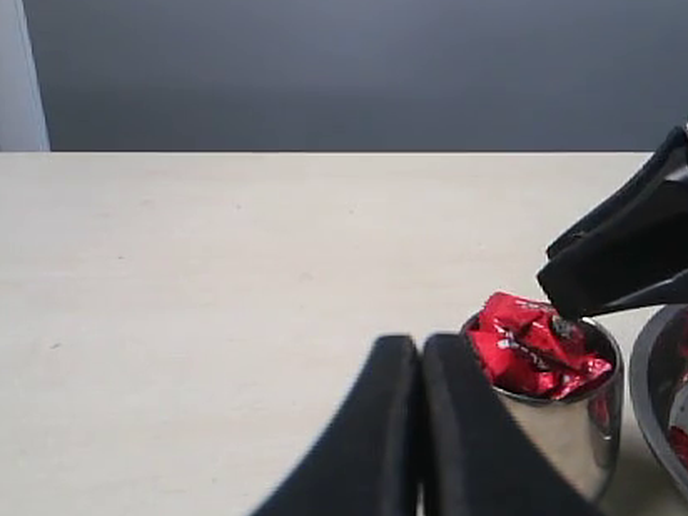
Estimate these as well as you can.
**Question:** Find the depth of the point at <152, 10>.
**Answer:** roughly 0.876 metres

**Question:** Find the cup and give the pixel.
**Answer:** <568, 419>

